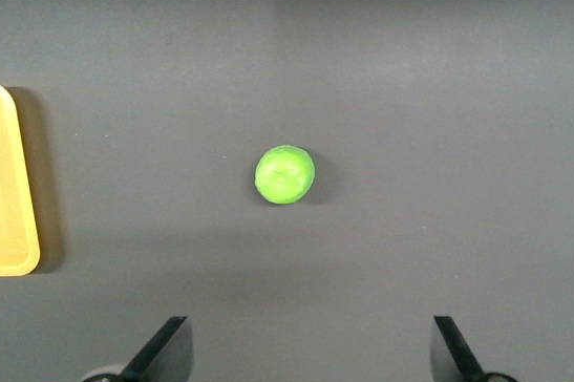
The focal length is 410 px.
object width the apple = 7.2 cm
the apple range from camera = 49.3 cm
